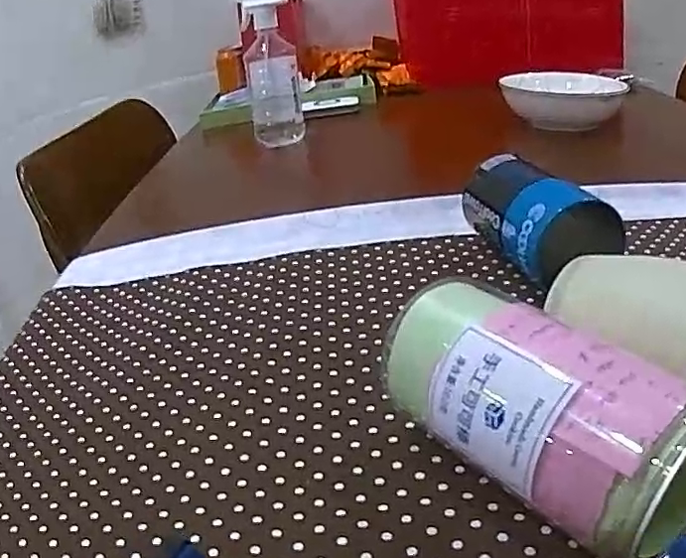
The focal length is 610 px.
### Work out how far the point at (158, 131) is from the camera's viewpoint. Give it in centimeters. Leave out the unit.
102.8

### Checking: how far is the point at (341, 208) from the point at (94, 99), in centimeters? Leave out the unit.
97.7

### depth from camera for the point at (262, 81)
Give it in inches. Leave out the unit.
31.0

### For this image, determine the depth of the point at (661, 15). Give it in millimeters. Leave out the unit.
1182

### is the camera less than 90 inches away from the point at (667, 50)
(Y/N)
Y

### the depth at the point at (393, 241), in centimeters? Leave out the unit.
46.9

